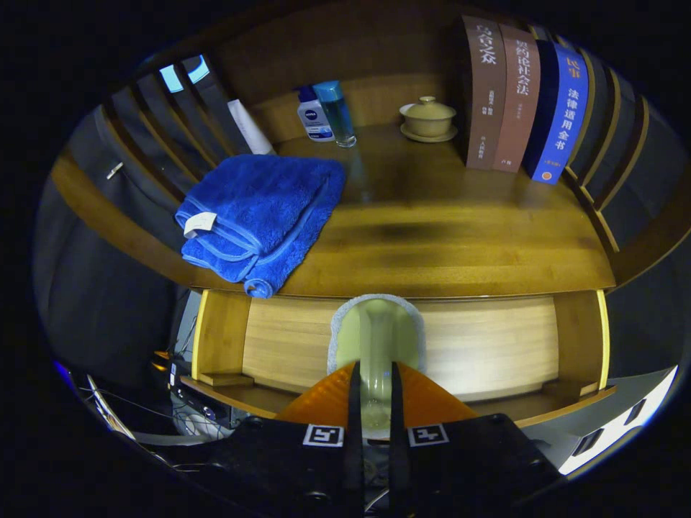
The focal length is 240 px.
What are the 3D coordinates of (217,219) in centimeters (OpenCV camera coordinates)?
(-14.9, -5.2, 24.0)

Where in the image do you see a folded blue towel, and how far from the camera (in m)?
(263, 209), 0.227 m

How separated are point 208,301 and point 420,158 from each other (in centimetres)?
36.8

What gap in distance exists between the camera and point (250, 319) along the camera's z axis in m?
0.348

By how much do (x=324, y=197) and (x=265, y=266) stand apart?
0.110m

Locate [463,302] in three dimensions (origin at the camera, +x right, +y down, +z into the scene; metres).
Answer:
(0.151, 0.064, 0.273)

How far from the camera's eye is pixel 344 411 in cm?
7.6

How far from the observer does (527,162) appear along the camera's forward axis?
0.702 ft

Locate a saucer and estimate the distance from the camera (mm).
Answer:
(436,139), 282 mm

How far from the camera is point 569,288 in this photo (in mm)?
153

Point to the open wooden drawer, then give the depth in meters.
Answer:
[222, 332], 0.298 meters

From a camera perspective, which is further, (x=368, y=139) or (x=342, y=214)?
(x=368, y=139)

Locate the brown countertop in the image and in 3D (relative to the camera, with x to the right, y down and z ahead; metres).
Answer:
[437, 248], at (0.089, -0.012, 0.219)

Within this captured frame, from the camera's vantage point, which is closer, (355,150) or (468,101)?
(468,101)

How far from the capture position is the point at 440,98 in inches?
10.75

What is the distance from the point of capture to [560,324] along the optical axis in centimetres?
20.8

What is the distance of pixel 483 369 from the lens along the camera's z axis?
9.04 inches

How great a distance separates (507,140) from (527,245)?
14.6 cm

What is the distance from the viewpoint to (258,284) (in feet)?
0.709

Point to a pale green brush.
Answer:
(377,332)

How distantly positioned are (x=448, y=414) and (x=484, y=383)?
233 mm

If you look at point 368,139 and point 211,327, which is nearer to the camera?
point 211,327
